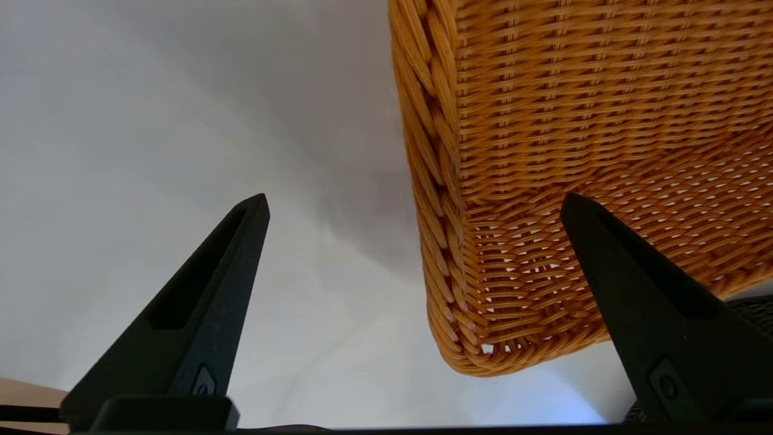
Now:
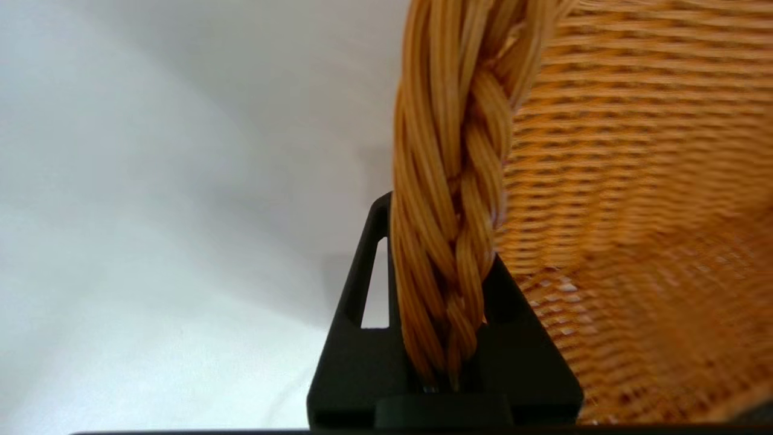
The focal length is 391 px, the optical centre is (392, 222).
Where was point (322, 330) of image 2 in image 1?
[344, 273]
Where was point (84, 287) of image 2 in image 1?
[150, 207]
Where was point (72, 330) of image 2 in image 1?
[134, 248]
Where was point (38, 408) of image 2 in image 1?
[93, 323]
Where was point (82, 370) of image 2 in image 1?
[135, 289]
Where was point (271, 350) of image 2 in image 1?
[298, 289]
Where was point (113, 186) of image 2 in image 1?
[189, 115]
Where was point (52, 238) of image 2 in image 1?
[133, 158]
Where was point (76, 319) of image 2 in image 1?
[138, 238]
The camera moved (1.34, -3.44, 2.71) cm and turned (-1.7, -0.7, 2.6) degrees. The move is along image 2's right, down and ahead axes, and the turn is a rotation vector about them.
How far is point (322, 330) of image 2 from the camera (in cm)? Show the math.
Same point in image 1: (344, 273)
Lens distortion: small
Without the rotation = (344, 273) rotated by (1.7, 0.7, -2.6) degrees = (351, 263)
Disparity in y = 263 - 330 = -67 px
Pixels from centre = 263 - 222 = 41 px
Depth = (focal length * move down - pixels from centre * move ahead) / disparity = (391 * (-3.44) - 41 * 2.71) / (-67) = (-1345.04 - 111.11) / (-67) = -1456.15 / (-67) = 21.7 cm
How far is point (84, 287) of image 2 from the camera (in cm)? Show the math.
Same point in image 1: (150, 207)
Lens distortion: small
Without the rotation = (150, 207) rotated by (1.7, 0.7, -2.6) degrees = (156, 206)
Disparity in y = 206 - 287 = -81 px
Pixels from centre = 206 - 222 = -16 px
Depth = (focal length * move down - pixels from centre * move ahead) / disparity = (391 * (-3.44) - (-16) * 2.71) / (-81) = (-1345.04 - (-43.36)) / (-81) = -1301.68 / (-81) = 16.1 cm
